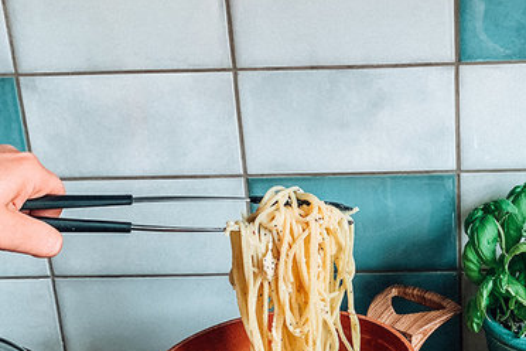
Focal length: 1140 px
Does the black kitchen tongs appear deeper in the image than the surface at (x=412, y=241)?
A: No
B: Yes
A
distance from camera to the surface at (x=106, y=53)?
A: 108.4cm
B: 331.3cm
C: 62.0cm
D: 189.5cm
A
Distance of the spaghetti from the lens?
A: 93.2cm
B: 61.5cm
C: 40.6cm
A
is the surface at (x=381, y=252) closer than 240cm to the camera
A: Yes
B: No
A
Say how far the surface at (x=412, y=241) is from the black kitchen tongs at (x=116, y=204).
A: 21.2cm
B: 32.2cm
B
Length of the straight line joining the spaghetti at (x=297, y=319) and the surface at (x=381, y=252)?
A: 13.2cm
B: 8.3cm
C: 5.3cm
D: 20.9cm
D
